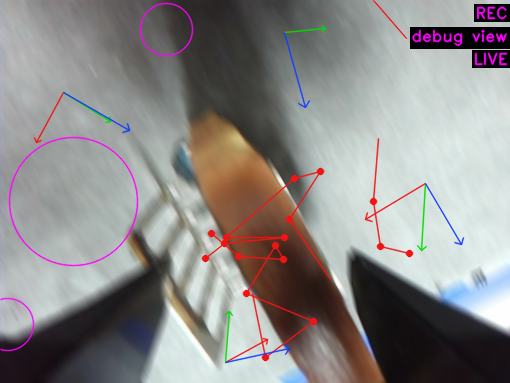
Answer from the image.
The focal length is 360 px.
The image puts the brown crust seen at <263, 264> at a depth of 10.8 centimeters.
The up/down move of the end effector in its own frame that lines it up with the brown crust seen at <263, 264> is 1.3 centimeters up.
